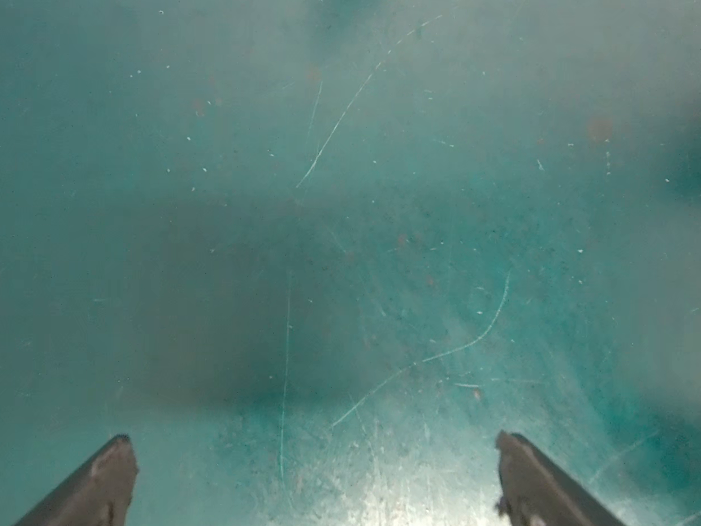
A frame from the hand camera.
Is it more than 10 centimeters from the camera to the point at (358, 448)? Format: JSON -> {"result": true}
how far is it the point at (358, 448) to the point at (273, 340)
[centimetres] Format: JSON -> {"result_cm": 5.7}
Tell me the distance from the viewpoint to the point at (273, 340). [centimetres] Format: JSON -> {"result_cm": 17.2}
What's the camera depth reading for the point at (155, 145)? [centimetres] Format: JSON -> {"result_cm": 18.1}
depth from camera for the point at (173, 324)
[centimetres] Format: JSON -> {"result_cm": 16.7}
